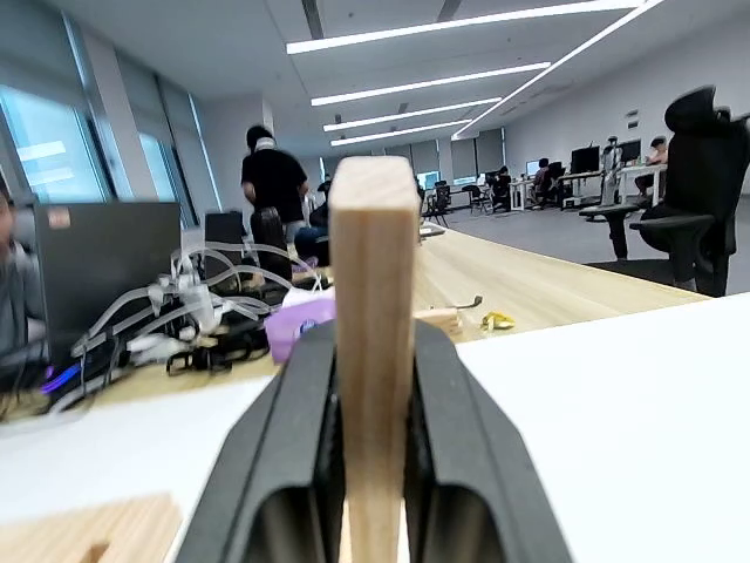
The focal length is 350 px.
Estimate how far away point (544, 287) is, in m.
0.62
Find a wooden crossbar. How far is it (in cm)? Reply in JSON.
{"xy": [372, 352], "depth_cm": 6.3}
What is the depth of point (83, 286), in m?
0.59
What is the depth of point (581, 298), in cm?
53.9
